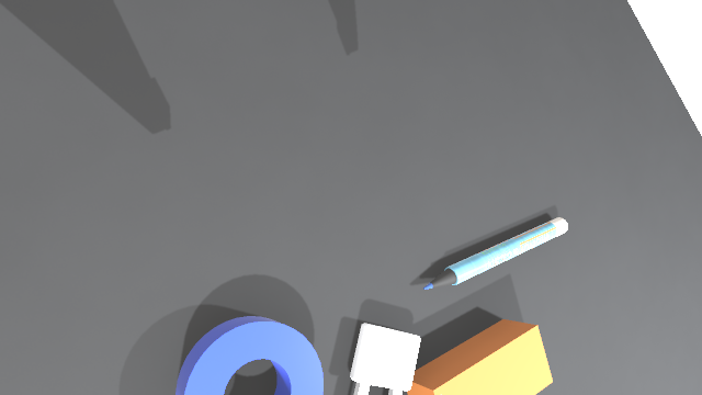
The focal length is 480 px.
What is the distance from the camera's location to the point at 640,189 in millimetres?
411

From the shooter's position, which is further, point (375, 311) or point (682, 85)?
point (682, 85)

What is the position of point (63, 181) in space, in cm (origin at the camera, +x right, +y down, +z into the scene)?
(-12.3, -0.7, 20.7)

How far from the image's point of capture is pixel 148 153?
0.225 metres

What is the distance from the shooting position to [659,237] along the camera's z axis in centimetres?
41.9

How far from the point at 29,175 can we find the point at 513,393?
0.274 metres

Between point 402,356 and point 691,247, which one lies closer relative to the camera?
point 402,356

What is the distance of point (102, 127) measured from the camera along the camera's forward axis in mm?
216

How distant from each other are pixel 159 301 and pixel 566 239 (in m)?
0.285

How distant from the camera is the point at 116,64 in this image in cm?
22.1

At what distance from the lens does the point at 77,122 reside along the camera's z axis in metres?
0.212

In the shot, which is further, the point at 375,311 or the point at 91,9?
the point at 375,311

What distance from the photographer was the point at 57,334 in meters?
0.201

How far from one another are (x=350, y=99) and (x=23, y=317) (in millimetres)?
189

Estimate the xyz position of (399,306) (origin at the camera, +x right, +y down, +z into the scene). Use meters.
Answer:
(0.029, 0.064, 0.284)

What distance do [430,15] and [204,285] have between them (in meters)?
0.218

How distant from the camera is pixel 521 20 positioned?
35.7 centimetres
